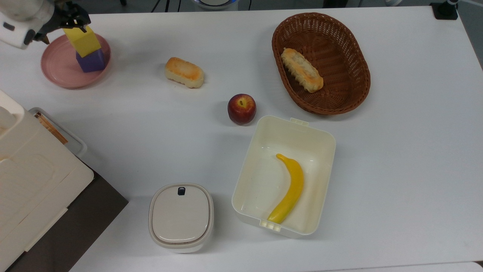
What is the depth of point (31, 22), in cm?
62.1
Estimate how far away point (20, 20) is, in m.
0.613
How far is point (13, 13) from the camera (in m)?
0.589
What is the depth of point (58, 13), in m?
0.693
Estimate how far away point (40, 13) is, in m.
0.624
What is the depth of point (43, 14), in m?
0.634
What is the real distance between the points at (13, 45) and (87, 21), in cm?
18.8
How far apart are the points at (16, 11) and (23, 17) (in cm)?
1.9
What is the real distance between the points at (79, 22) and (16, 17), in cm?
18.3
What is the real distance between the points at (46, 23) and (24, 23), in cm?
5.8
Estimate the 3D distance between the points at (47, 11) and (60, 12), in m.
0.068
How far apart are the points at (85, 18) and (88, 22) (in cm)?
2.1
